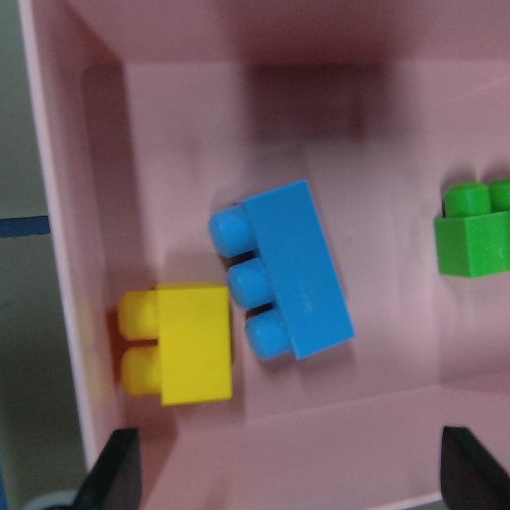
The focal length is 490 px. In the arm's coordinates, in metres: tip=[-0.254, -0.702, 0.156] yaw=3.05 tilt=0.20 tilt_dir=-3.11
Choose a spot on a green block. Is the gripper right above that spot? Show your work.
Green block: pixel (481, 241)
Going straight down, the gripper lands at: (229, 332)
Gap right in the image ≈ 0.152 m
Gap up in the image ≈ 0.054 m
Image right, in the arm's axes = (cos(yaw), sin(yaw)) = (cos(3.05), sin(3.05)) = (-0.996, 0.091)
Image up, in the arm's axes = (-sin(yaw), cos(yaw)) = (-0.091, -0.996)
Move = gap right × image right + gap up × image up = 0.152 × (-0.996, 0.091) + 0.054 × (-0.091, -0.996) = (-0.156, -0.040) m
New position = tip + move = (-0.254, -0.702) + (-0.156, -0.040) = (-0.410, -0.742) m
Distance to move = √((-0.156)² + (-0.040)²) = 0.161 m
Lined up (within 0.02 m)? 0.161 ≥ 0.02, so no
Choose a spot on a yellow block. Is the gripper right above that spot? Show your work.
Yellow block: pixel (191, 312)
Going straight down, the gripper lands at: (229, 332)
Gap right in the image ≈ -0.025 m
Gap up in the image ≈ 0.019 m
Image right, in the arm's axes = (cos(yaw), sin(yaw)) = (cos(3.05), sin(3.05)) = (-0.996, 0.091)
Image up, in the arm's axes = (-sin(yaw), cos(yaw)) = (-0.091, -0.996)
Move = gap right × image right + gap up × image up = -0.025 × (-0.996, 0.091) + 0.019 × (-0.091, -0.996) = (0.023, -0.021) m
New position = tip + move = (-0.254, -0.702) + (0.023, -0.021) = (-0.231, -0.723) m
Distance to move = √(0.023² + (-0.021)²) = 0.031 m
Lined up (within 0.02 m)? 0.031 ≥ 0.02, so no
